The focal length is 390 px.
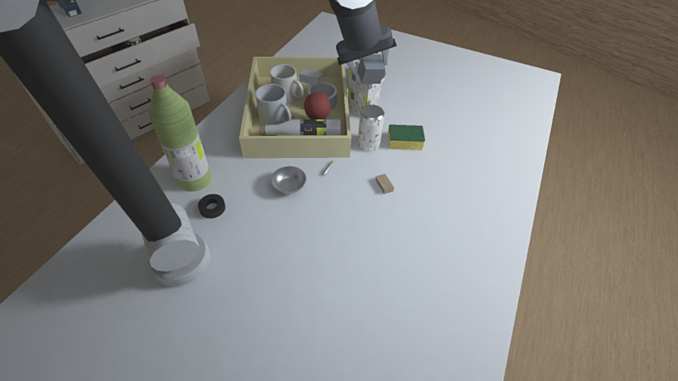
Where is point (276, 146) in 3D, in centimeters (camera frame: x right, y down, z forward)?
(-17.1, -12.1, 107.7)

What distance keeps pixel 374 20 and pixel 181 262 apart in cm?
59.6

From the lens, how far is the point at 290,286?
862 mm

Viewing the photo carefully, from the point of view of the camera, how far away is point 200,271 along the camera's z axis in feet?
2.810

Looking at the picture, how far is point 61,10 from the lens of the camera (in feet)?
6.484

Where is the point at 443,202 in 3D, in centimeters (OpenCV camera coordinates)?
(27.3, 3.3, 102.6)

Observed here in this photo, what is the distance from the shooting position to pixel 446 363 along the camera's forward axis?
76.8 cm

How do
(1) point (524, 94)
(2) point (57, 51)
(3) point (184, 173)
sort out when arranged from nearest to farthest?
(2) point (57, 51) < (3) point (184, 173) < (1) point (524, 94)

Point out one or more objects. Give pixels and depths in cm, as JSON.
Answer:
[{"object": "bowl", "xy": [288, 179], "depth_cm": 105.6}, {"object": "box", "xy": [310, 77], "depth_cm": 124.2}, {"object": "mug", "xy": [287, 82], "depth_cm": 120.5}, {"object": "sponge", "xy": [405, 137], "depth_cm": 112.5}]

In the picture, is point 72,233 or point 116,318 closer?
point 116,318

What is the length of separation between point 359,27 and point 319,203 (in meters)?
0.485

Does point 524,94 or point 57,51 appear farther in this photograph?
point 524,94

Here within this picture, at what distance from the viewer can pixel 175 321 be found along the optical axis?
80.3 cm

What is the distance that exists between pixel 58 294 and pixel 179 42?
1793 mm

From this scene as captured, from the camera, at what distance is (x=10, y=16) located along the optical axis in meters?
0.400

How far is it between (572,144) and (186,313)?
2.585 m

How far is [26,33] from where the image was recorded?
0.430m

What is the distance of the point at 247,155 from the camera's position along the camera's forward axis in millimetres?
1098
